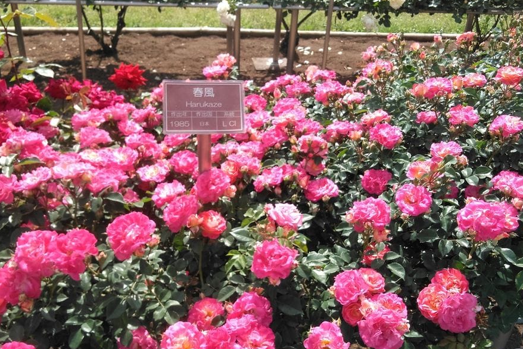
The estimate for the length of the pink rose at pixel 488,219 is 0.11 meters.
Edge to edge, the garden label sign spans 0.18 meters.
Straight-line distance, the pink rose at pixel 488,219 to the garden label sign at pixel 202,111: 0.58 meters.
